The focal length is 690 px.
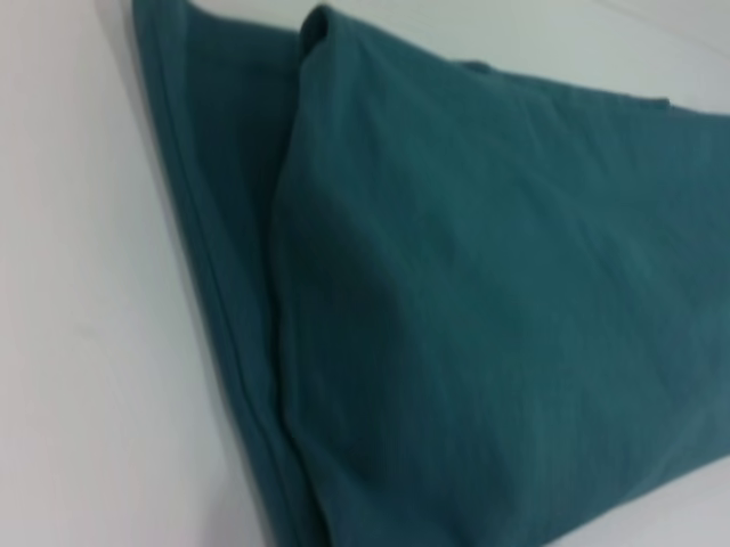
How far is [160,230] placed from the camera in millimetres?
217

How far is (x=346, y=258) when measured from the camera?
0.728 feet

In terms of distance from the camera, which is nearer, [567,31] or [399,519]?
[399,519]

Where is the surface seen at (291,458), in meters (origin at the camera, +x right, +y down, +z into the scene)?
(-0.020, 0.054, 0.207)

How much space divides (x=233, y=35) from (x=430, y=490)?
17.7 cm

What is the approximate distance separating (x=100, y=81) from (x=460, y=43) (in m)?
0.204

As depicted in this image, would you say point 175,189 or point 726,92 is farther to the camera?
point 726,92

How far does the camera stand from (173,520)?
0.184 metres

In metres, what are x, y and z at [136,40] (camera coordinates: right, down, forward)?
(-0.077, -0.083, 0.243)

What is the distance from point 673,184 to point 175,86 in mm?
309

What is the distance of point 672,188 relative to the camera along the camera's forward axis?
1.368 feet

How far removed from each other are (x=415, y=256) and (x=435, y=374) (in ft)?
0.136

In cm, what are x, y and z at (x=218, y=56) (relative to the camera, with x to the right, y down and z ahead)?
(-5.1, -8.1, 25.5)

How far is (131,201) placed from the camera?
0.216m

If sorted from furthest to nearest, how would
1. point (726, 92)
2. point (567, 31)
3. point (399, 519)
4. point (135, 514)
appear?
point (726, 92)
point (567, 31)
point (399, 519)
point (135, 514)

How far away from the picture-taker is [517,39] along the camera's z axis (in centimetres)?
40.7

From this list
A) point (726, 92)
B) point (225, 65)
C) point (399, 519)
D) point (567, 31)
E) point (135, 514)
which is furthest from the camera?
point (726, 92)

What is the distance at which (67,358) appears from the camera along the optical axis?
0.185m

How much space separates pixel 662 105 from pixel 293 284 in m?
0.346

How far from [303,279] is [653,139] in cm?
29.7

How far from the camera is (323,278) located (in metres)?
0.225

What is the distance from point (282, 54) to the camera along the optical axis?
0.273m
